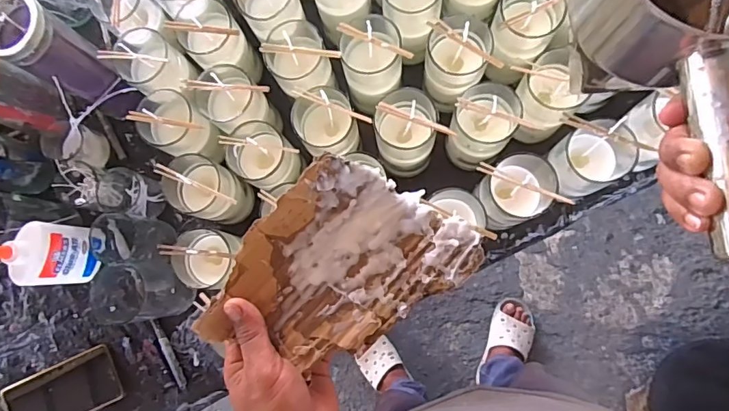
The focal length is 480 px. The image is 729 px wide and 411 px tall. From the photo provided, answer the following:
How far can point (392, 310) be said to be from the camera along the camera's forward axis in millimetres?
349

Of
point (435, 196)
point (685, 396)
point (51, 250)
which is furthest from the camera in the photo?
point (685, 396)

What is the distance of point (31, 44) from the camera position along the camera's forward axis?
19.17 inches

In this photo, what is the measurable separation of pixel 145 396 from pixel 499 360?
32.11 inches

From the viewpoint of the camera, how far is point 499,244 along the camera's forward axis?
609mm

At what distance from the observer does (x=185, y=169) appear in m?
0.543

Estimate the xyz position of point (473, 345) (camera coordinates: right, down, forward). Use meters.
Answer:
(0.276, 0.359, 1.243)

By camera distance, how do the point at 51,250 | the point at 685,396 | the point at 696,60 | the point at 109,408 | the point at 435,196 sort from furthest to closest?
the point at 685,396 > the point at 109,408 > the point at 51,250 > the point at 435,196 > the point at 696,60

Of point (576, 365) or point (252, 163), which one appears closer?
point (252, 163)

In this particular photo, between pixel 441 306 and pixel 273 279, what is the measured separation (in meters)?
0.966

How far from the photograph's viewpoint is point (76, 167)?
59.8cm

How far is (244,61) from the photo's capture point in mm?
596

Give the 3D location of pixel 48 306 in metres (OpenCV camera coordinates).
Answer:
(-0.436, 0.139, 0.641)

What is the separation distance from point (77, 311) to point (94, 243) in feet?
0.360

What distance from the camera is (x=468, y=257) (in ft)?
1.125

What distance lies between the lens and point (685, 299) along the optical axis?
1.210 meters

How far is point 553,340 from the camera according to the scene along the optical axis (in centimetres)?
122.5

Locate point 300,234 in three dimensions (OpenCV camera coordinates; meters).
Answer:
(-0.048, 0.022, 0.356)

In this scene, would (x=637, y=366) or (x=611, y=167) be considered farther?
(x=637, y=366)

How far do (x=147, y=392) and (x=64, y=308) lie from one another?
0.168 m

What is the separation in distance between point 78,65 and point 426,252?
0.481 m

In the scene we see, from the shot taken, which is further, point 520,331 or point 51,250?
point 520,331

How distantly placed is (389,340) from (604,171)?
830 millimetres
